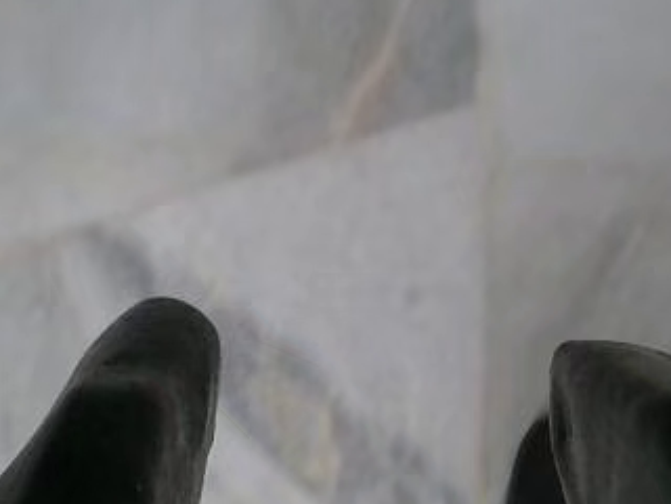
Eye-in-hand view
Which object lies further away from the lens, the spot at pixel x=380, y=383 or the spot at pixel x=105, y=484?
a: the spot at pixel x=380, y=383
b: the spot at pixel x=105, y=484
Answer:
a
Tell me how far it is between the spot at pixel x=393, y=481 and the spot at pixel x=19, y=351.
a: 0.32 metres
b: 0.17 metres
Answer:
a
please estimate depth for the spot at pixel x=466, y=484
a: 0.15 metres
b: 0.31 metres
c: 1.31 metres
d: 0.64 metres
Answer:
d
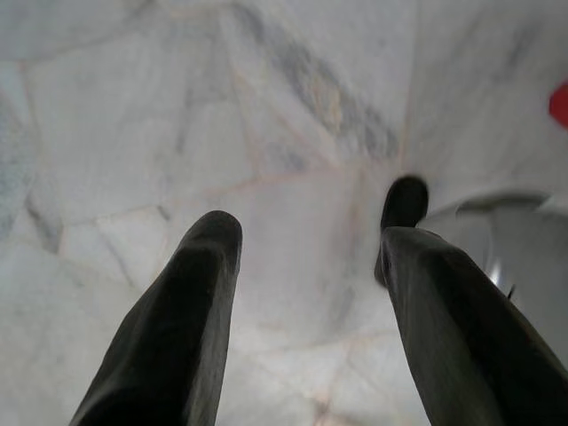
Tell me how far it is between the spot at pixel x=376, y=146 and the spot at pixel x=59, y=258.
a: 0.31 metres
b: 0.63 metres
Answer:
b
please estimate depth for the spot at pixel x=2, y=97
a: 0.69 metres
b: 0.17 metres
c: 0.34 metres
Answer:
a
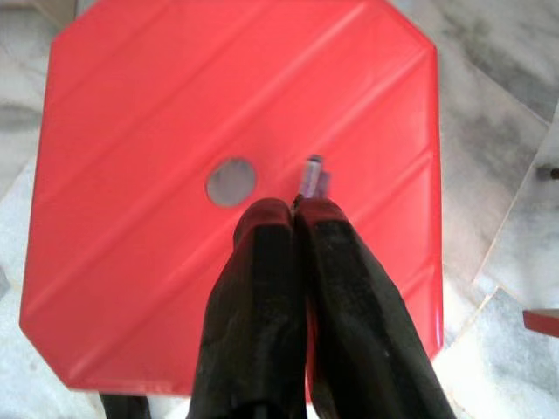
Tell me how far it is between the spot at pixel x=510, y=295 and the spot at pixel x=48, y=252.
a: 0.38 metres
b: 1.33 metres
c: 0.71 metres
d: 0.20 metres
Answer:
c
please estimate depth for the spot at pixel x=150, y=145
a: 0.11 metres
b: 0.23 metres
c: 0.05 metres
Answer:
b
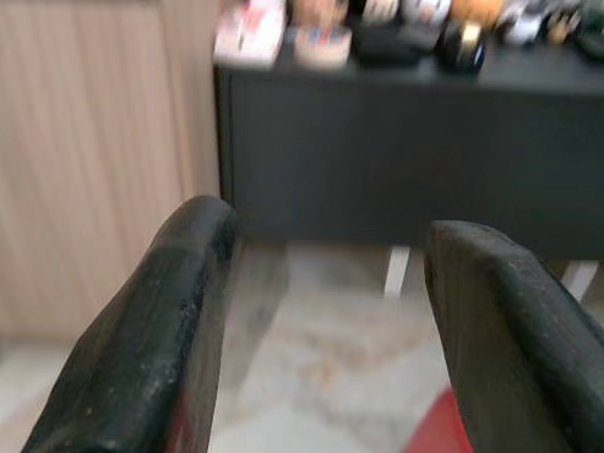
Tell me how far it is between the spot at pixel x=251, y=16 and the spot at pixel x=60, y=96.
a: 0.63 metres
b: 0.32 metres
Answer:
b
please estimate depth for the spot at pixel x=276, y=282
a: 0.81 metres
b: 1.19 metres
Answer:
b
